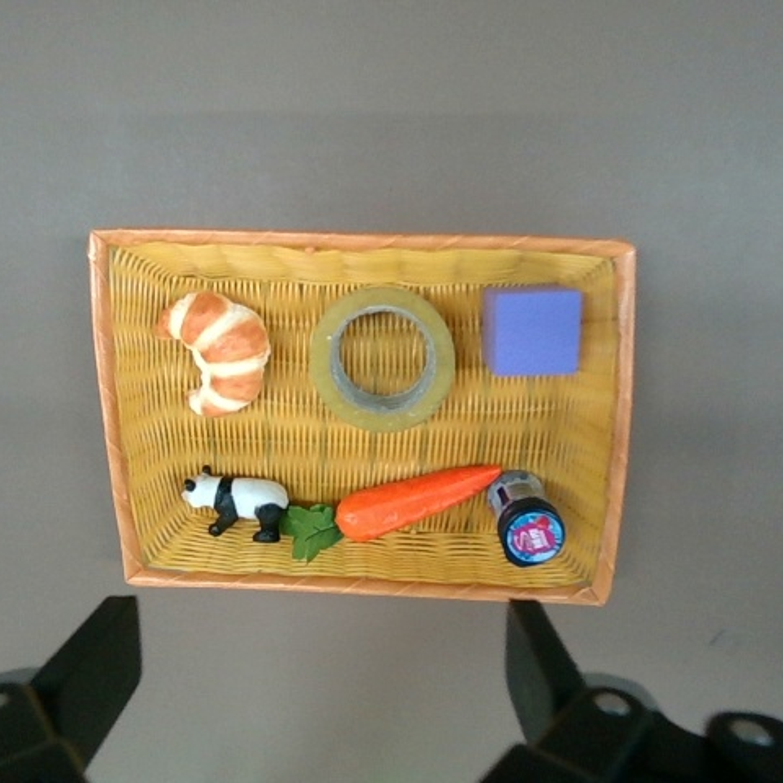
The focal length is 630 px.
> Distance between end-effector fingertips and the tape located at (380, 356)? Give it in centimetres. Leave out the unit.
37.8
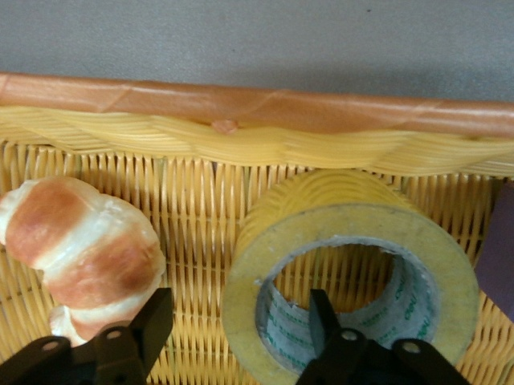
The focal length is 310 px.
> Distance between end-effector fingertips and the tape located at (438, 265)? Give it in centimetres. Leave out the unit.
9.8
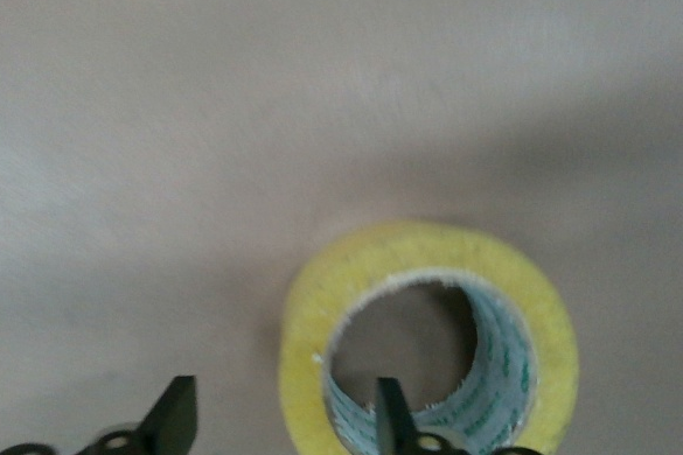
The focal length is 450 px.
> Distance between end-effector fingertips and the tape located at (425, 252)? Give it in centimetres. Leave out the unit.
7.8
